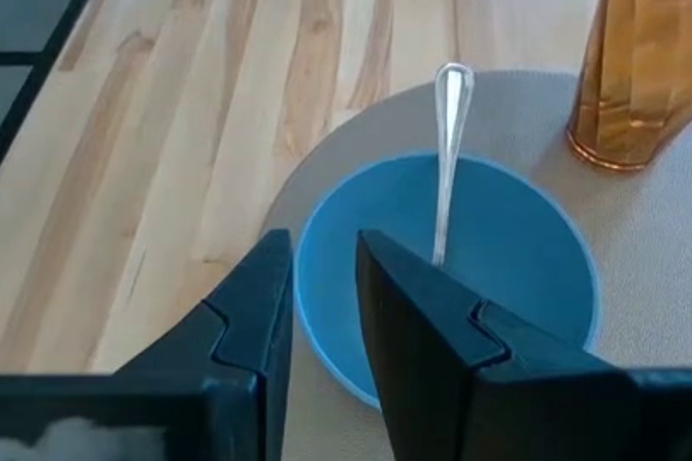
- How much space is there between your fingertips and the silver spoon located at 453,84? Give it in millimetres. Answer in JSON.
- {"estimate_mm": 241}
